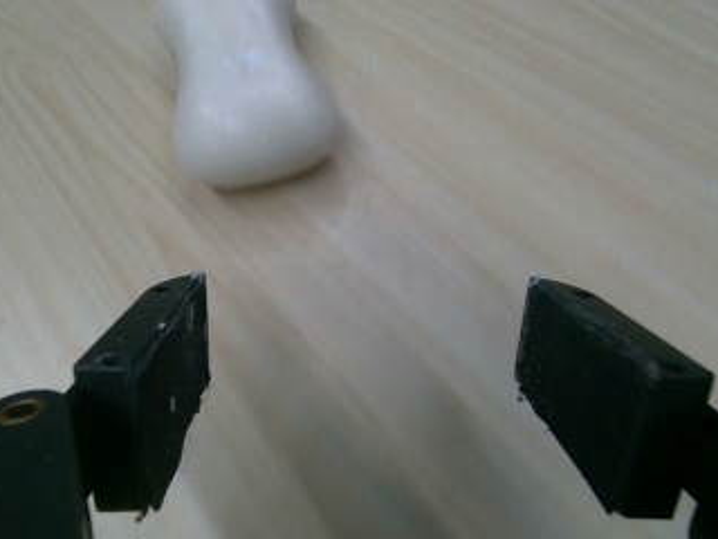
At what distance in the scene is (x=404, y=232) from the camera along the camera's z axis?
0.15m

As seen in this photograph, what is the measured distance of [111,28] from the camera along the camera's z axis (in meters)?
0.19

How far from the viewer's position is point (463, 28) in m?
0.19

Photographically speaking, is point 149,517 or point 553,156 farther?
point 553,156

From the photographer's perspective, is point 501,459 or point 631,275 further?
point 631,275

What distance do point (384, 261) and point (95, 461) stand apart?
9.9 cm

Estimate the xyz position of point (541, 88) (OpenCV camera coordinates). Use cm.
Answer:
(6.5, -6.5, 18.0)

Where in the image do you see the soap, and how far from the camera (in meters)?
(247, 95), 0.136 meters

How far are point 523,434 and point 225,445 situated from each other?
0.248 feet

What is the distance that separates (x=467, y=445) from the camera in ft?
0.41

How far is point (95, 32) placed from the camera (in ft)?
0.63

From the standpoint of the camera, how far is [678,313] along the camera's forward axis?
0.468ft

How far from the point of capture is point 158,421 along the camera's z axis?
69 mm

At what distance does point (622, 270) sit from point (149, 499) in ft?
0.45

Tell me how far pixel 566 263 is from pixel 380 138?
7.1 centimetres

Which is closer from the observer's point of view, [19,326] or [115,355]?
[115,355]

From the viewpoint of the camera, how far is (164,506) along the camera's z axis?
115 mm

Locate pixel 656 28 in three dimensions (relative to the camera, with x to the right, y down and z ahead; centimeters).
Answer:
(11.2, -9.2, 19.5)
